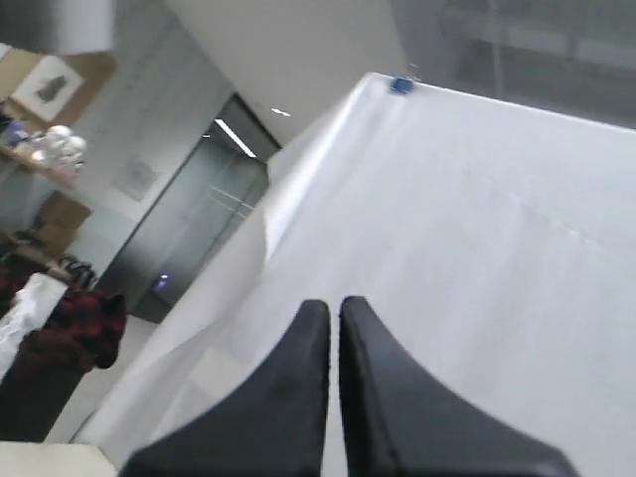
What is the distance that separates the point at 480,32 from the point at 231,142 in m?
2.945

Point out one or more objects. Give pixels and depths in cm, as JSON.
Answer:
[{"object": "white curtain", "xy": [477, 249], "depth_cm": 85.0}]

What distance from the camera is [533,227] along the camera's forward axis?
832 mm

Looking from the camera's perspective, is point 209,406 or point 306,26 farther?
point 306,26

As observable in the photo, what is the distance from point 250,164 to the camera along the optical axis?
572.6cm

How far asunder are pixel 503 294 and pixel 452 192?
21.5 centimetres

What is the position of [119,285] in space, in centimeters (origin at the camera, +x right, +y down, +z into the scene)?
(-204.5, 69.6, 509.0)

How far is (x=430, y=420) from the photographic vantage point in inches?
2.53

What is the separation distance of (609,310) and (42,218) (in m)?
4.862

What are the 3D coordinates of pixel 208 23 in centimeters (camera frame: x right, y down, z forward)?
(-101.8, -181.3, 458.4)

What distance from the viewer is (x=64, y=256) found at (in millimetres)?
4634

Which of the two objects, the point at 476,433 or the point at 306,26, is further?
the point at 306,26

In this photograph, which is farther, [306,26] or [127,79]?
[127,79]

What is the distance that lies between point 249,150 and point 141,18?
1.722 m

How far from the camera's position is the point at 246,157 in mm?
5683

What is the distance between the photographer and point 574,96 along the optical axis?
364.4 centimetres

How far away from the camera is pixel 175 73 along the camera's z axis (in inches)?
195.90

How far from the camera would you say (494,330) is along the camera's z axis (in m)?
0.783
